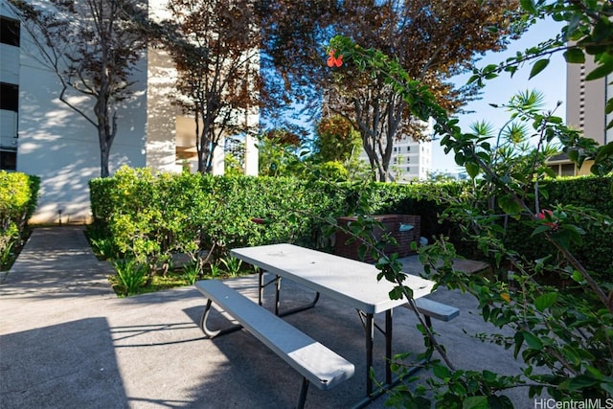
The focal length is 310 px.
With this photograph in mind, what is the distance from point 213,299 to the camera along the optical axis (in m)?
2.97

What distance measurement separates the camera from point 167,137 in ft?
44.5

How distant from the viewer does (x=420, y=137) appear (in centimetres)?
1239

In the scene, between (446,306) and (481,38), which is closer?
(446,306)

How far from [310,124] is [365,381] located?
1103 cm

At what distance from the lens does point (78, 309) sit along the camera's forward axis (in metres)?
3.72

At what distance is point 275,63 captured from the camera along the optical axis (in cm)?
1048

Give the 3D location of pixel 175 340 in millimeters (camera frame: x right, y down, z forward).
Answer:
(-1266, 1317, 3025)

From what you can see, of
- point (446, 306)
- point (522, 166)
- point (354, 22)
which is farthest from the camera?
point (354, 22)

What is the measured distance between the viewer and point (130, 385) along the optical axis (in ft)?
7.55

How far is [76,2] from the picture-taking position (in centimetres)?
1142

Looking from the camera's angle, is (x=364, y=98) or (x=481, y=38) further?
(x=364, y=98)

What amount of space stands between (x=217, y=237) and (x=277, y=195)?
1317 mm

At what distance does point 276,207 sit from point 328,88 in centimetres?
612

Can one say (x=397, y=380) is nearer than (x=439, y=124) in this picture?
No

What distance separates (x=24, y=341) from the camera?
2924 millimetres

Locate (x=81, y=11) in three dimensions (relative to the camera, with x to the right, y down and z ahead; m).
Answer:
(-8.21, -7.07, 11.42)

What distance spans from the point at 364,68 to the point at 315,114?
10.6m

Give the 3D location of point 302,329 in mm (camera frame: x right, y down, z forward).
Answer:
(-46, 1333, 3346)

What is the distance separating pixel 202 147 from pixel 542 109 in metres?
11.5

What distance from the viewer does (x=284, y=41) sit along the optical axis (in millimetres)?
9922

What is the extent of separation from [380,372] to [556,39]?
2.51m

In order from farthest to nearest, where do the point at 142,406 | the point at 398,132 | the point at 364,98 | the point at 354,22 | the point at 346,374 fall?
the point at 398,132 > the point at 364,98 > the point at 354,22 > the point at 142,406 > the point at 346,374
